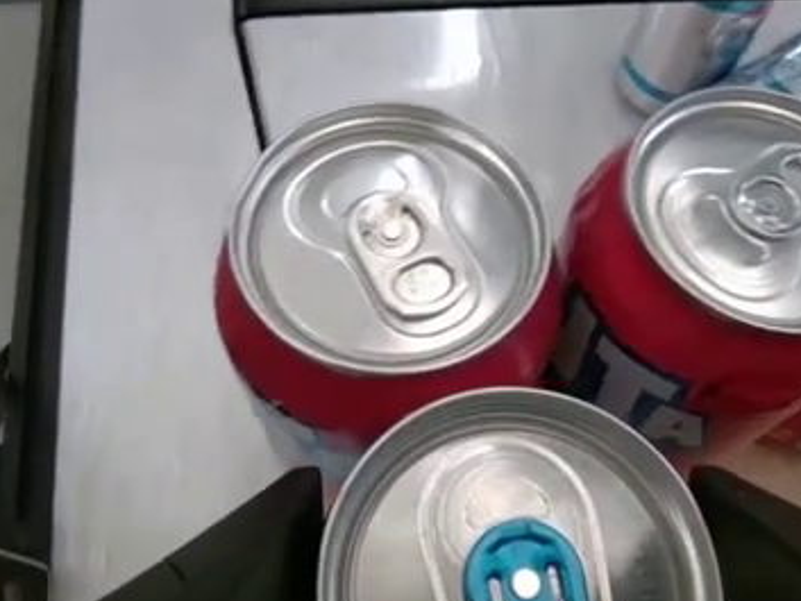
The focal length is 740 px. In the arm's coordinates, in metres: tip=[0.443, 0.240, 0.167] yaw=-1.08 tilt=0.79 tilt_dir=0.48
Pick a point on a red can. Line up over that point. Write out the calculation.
Red can: at (743, 239)
Where the gripper would land: (512, 514)
Error right in the image ≈ 0.044 m
Error up in the image ≈ 0.050 m
Image right, in the arm's axes = (cos(yaw), sin(yaw)) = (cos(-1.08), sin(-1.08)) = (0.471, -0.882)
Image up, in the arm's axes = (-sin(yaw), cos(yaw)) = (0.882, 0.471)
Move = error right · image right + error up · image up = 0.044 · (0.471, -0.882) + 0.050 · (0.882, 0.471) = (0.065, -0.015) m
Goal = tip + move = (0.443, 0.240) + (0.065, -0.015) = (0.508, 0.225) m
Distance to move = √(0.065² + (-0.015)²) = 0.067 m
Lined up to begin with (within 0.02 m)? 0.067 ≥ 0.02, so no
